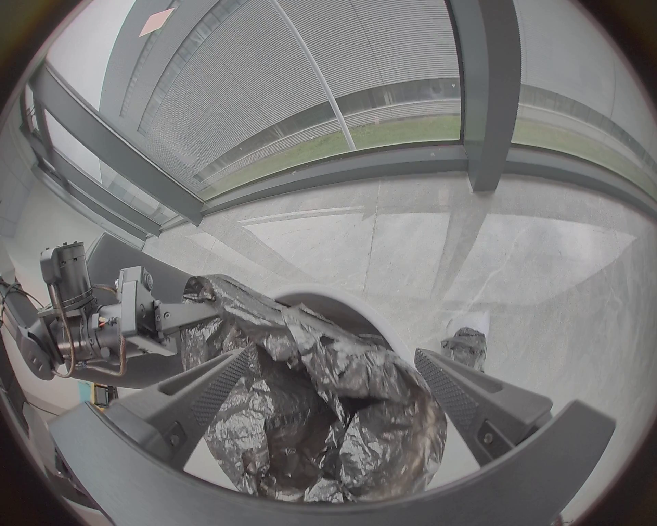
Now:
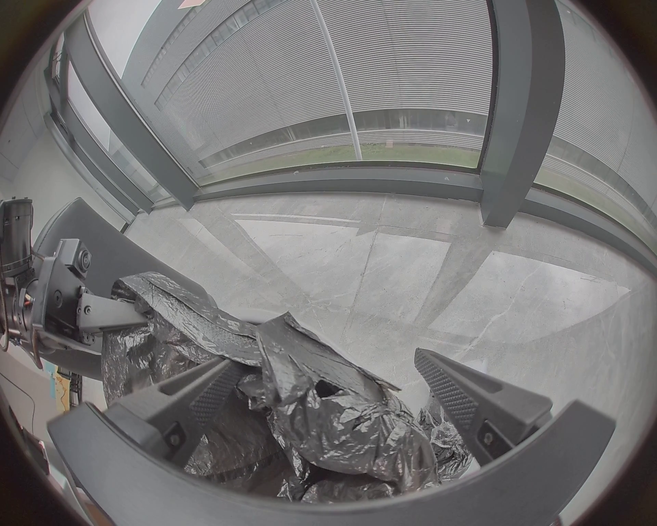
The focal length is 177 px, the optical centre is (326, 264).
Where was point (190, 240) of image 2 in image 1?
[207, 252]
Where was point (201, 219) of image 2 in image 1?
[213, 232]
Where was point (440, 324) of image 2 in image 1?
[443, 285]
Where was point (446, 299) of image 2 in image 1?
[445, 263]
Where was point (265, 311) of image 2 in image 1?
hidden
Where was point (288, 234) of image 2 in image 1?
[298, 230]
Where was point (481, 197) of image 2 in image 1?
[468, 166]
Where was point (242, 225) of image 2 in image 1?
[252, 230]
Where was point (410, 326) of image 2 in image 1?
[417, 291]
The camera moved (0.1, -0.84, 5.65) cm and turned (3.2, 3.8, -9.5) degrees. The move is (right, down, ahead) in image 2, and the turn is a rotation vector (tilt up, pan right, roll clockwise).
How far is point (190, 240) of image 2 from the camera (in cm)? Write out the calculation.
Match in image 1: (207, 252)
Lens distortion: too large to triangulate
Depth by eye ≈ 71.4 cm
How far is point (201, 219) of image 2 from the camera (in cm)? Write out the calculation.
Match in image 1: (213, 232)
Lens distortion: too large to triangulate
Depth by eye ≈ 78.1 cm
